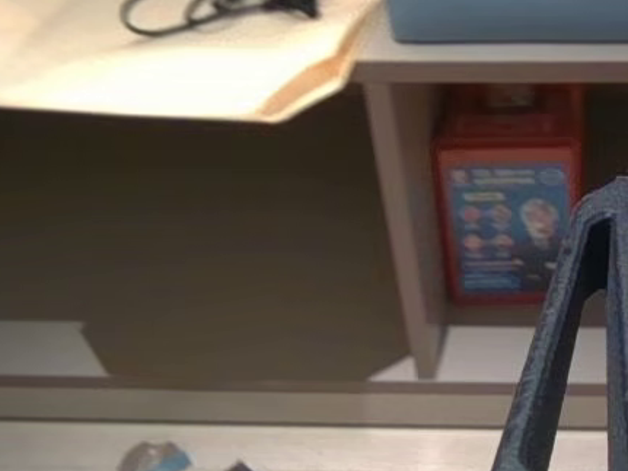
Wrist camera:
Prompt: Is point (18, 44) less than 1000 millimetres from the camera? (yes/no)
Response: Yes.

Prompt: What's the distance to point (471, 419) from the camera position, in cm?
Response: 93.4 centimetres.

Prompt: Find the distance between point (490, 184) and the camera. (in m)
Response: 0.874 metres.

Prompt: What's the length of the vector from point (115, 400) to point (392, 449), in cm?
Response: 27.9 centimetres.

